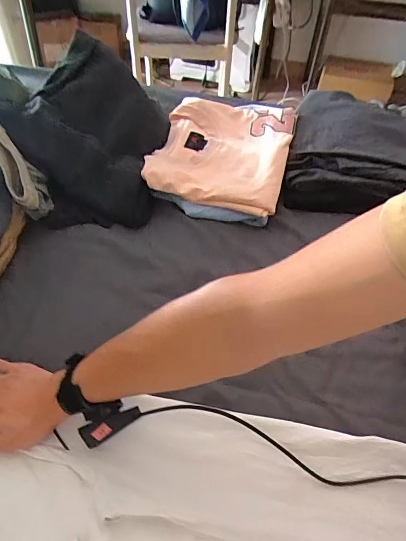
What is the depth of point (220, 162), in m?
0.753
